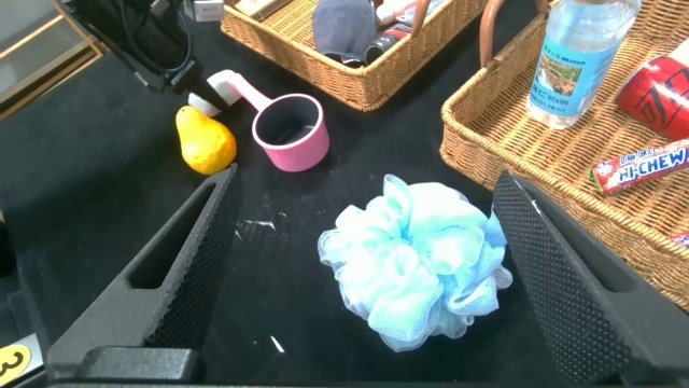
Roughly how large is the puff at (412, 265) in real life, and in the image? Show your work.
True span ≈ 12.8 cm
Edge pixels: (354, 312), (480, 211)
Span in the image = √((480 − 354)² + (312 − 211)²) = 161 px
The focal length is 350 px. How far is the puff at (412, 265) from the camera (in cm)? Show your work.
Depth = focal length × true span ÷ span in the image = 350 × 12.8 ÷ 161 = 27.8 cm
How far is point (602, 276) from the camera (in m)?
0.083
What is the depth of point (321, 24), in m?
0.492
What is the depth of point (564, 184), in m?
0.292
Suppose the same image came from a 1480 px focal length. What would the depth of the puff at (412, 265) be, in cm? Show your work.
Depth = focal length × true span ÷ span in the image = 1480 × 12.8 ÷ 161 = 117.7 cm
